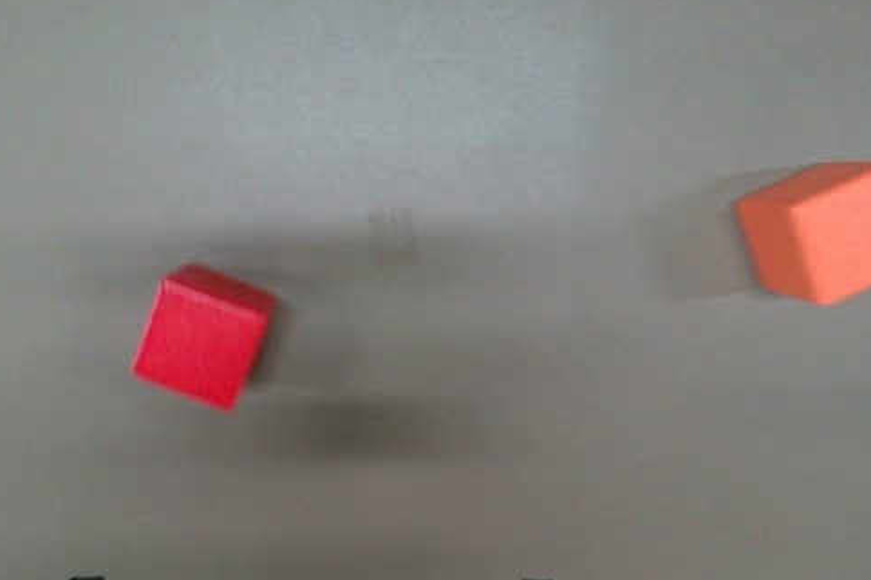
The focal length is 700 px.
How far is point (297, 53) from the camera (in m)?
0.334
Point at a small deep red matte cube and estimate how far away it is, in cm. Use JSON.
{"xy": [206, 322], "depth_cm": 31.4}
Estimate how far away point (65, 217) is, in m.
0.350
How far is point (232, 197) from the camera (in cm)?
34.8
